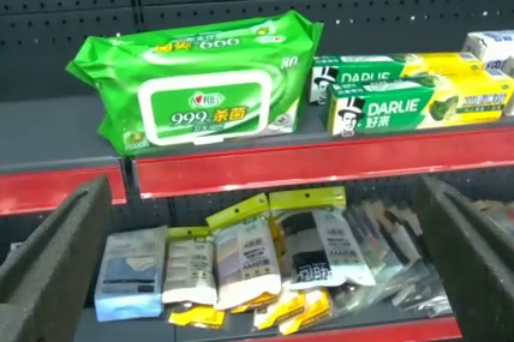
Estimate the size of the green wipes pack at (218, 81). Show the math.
True size ≈ 17.7 cm
Edges: (102, 97), (308, 70)
Size in pixels = sqrt((308 - 102)^2 + (97 - 70)^2) = 208 px
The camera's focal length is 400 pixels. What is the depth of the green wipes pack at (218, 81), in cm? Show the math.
Depth = focal length * true size / size in pixels = 400 * 17.7 / 208 = 34.0 cm
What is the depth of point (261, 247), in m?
0.739
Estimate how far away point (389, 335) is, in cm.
73.1
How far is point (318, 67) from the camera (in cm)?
41.1
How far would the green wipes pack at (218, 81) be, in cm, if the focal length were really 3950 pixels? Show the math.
Depth = focal length * true size / size in pixels = 3950 * 17.7 / 208 = 336.1 cm
